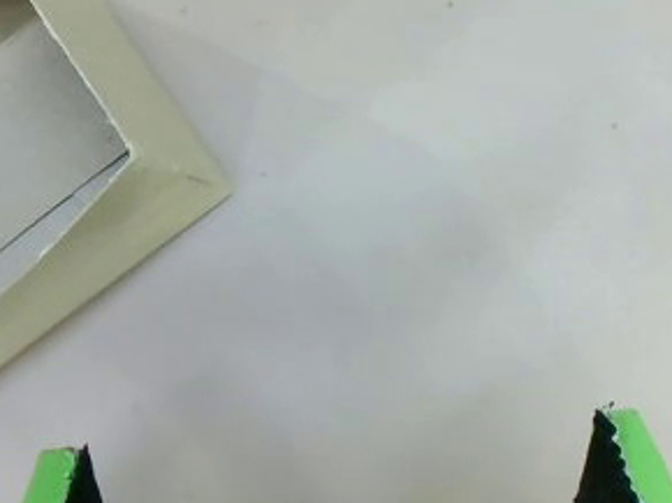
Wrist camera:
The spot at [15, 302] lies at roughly 190 mm from the camera.
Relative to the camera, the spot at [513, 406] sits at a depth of 235 mm.
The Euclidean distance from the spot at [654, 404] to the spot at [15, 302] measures 178 mm.
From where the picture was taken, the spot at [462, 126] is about 240 mm away.
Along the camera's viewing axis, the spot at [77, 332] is 247 mm out.
